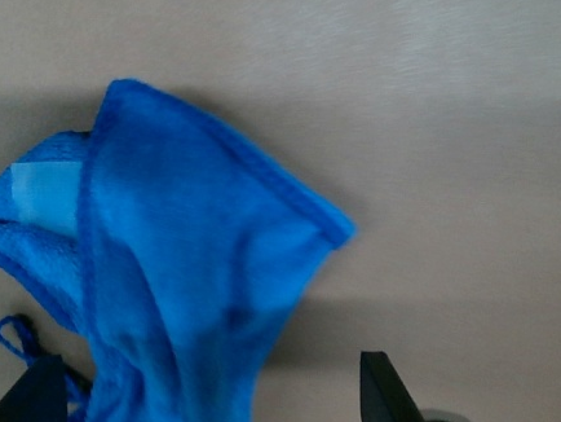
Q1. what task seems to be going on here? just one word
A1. grasping

Q2. Need the farther of the surface at x=32, y=104 and the surface at x=347, y=325 from the camera. Answer in a sentence.
A2. Of the two, the surface at x=32, y=104 and the surface at x=347, y=325, the farther is the surface at x=347, y=325.

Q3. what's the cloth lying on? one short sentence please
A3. the cloth is lying on a plain greyish-beige surface.

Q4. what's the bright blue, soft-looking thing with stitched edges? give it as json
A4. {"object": "cloth"}

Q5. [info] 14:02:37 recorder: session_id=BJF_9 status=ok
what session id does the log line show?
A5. it's BJF_9

Q6. Camera distance of the rag located at x=179, y=256? Answer in a sentence.
A6. Measured from the camera, the rag located at x=179, y=256 is 15.5 cm away.

